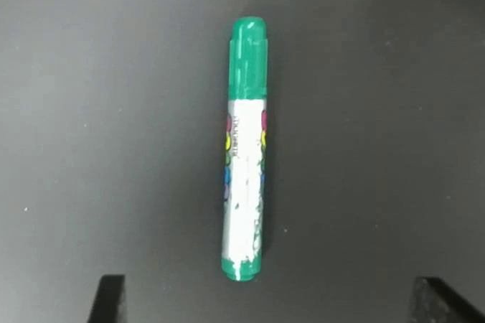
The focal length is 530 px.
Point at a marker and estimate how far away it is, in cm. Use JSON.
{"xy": [245, 173], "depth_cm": 24.0}
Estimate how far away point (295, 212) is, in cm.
26.4
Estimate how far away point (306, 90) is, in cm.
24.5
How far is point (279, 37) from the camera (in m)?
0.237
